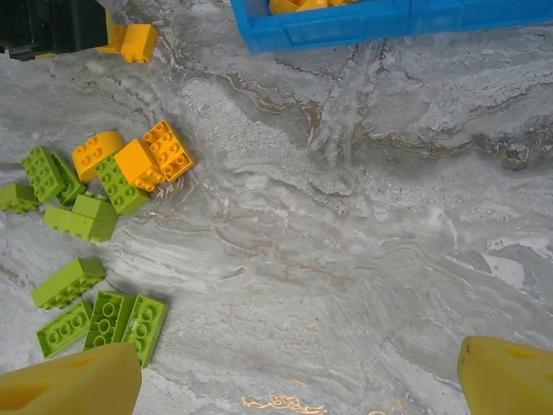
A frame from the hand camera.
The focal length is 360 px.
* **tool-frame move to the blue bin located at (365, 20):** right 2.4 inches / up 3.8 inches / forward 11.2 inches
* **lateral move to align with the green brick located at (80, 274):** left 8.4 inches
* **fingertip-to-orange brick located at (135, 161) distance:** 12.9 inches
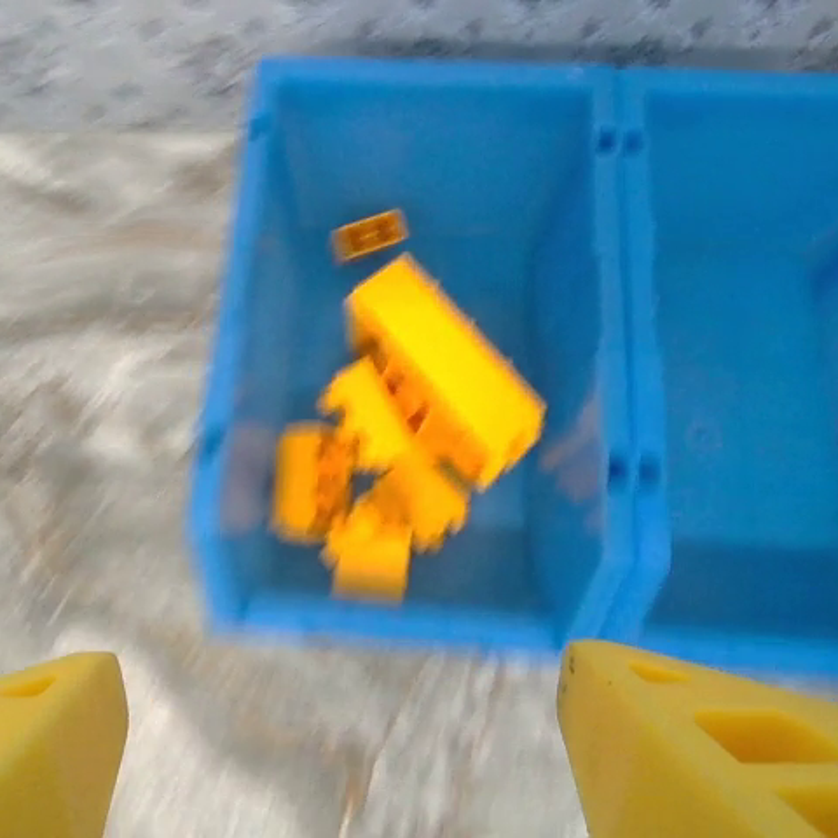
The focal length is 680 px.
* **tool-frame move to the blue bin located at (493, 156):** right 2.9 inches / up 1.9 inches / forward 10.6 inches
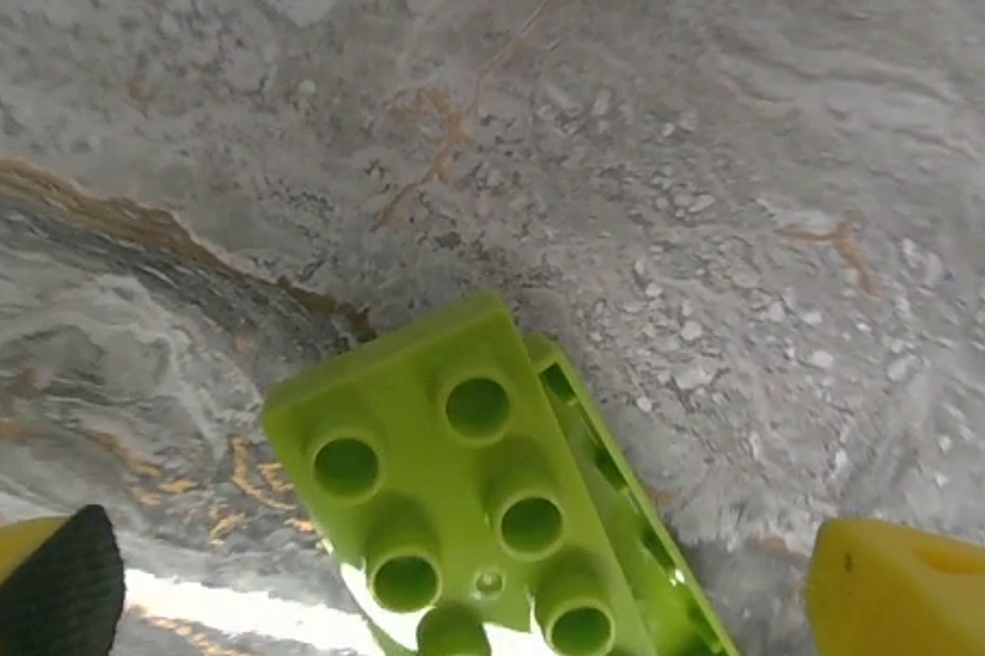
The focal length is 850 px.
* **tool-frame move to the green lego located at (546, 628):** right 0.4 inches / down 0.5 inches / forward 0.1 inches
